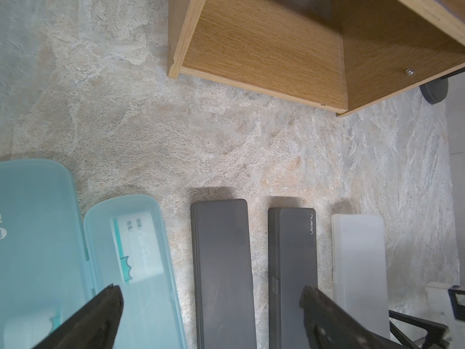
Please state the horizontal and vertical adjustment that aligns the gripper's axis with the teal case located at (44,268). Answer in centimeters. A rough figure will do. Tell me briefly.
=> It's 15 cm to the left and 5 cm down.
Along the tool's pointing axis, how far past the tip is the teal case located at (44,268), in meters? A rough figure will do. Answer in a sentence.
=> Along the gripper's pointing direction, the teal case located at (44,268) lies ahead of the fingertips by 0.06 m.
